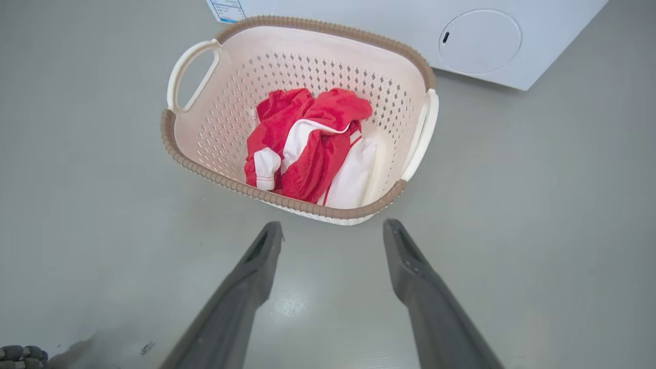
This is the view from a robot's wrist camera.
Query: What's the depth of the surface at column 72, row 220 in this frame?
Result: 44.4cm
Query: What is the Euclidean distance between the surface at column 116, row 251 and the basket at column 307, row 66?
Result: 44.3cm
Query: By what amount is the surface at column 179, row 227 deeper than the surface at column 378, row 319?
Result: 7.2cm
